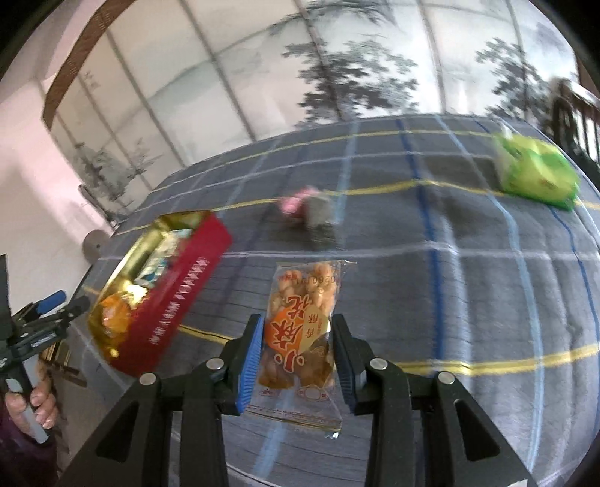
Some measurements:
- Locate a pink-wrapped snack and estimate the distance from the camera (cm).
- (x=300, y=204), 26.3 cm
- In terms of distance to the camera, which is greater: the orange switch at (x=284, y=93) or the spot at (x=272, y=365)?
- I can't find the orange switch in this picture.
